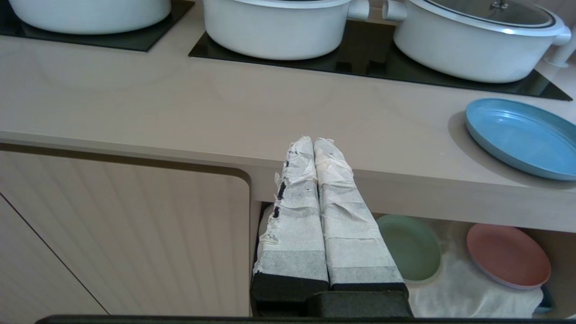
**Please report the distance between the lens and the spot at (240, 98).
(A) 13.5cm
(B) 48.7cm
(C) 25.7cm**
(B) 48.7cm

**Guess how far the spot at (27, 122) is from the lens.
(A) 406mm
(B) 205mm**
(A) 406mm

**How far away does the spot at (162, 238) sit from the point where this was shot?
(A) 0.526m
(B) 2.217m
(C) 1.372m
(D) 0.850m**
(A) 0.526m

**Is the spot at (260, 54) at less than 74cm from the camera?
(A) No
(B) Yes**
(B) Yes

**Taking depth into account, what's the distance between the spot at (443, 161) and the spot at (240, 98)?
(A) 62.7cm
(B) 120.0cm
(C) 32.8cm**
(C) 32.8cm

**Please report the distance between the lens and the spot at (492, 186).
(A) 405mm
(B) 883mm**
(A) 405mm

